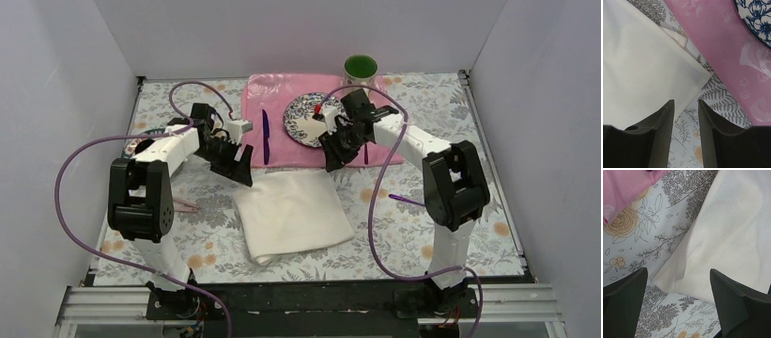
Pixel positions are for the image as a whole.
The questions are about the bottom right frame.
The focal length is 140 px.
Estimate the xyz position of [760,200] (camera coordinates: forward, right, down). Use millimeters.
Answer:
(188, 98, -72)

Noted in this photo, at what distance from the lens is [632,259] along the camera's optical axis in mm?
169

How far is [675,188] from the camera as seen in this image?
16.4 centimetres

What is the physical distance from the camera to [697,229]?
171 millimetres

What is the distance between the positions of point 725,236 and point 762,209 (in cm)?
6.9

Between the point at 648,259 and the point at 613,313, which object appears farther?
the point at 648,259

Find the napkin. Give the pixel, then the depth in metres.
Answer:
(738, 229), 0.197 metres

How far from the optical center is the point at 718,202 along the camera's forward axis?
166mm

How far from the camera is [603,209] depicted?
11.8 cm

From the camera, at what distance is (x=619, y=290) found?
3.27 inches

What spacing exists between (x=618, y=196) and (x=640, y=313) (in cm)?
16.7

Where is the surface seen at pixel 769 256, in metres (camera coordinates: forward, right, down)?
(0.275, 0.161, 0.005)

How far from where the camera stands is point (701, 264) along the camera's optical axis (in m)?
0.20

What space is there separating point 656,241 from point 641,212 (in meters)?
0.04

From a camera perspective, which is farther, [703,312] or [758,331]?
[703,312]

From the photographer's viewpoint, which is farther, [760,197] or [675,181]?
[760,197]

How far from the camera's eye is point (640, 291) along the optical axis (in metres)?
0.12

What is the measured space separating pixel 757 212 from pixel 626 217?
174 mm
